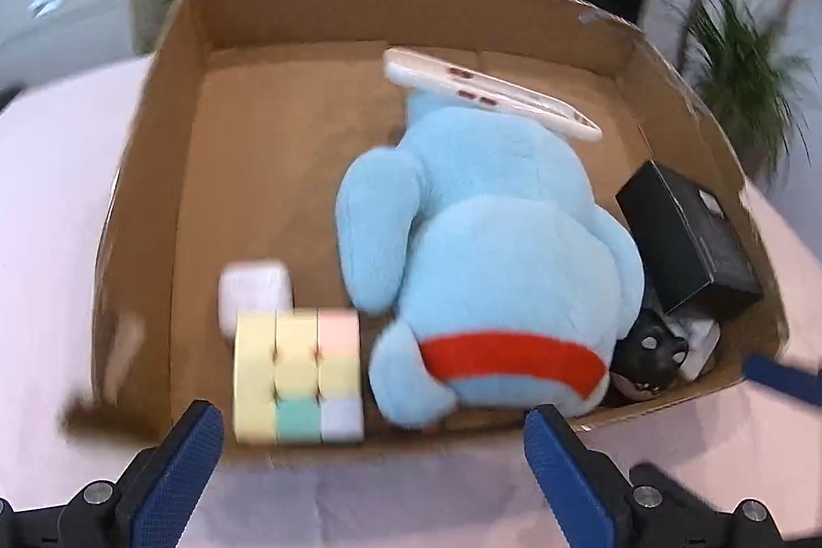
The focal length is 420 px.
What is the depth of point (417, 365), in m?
0.169
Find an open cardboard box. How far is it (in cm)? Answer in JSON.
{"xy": [148, 209], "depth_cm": 21.0}
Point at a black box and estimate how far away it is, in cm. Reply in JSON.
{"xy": [689, 239], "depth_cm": 20.3}
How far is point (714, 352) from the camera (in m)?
0.238
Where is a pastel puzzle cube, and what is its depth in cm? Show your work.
Position in the image: (300, 376)
Endpoints: (232, 378), (360, 376)
Apparent size = √((360 − 232)² + (378 − 376)²) = 128 px
True size ≈ 5.6 cm
Depth = focal length × true size / apparent size = 420 × 5.6 / 128 = 18.4 cm
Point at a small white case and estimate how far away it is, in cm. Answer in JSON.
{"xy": [255, 288], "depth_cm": 22.2}
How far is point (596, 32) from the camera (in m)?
0.313
